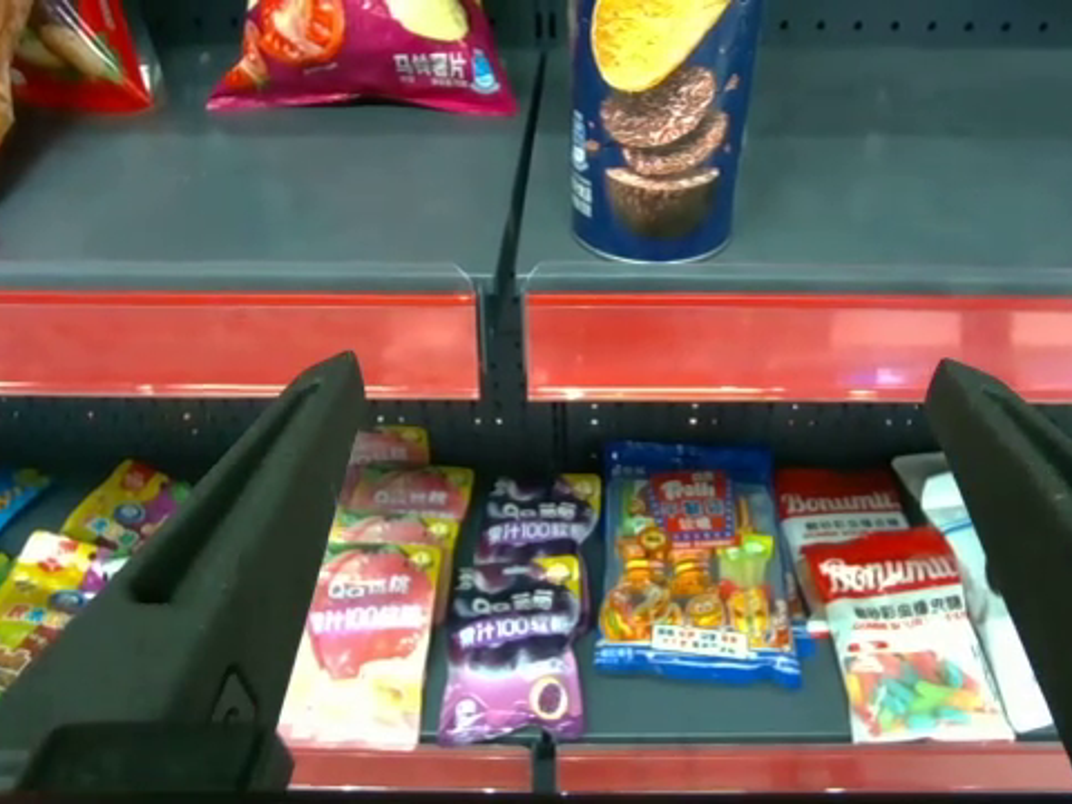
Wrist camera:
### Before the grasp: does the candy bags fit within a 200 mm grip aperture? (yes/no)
Yes

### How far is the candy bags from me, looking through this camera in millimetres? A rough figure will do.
627 mm

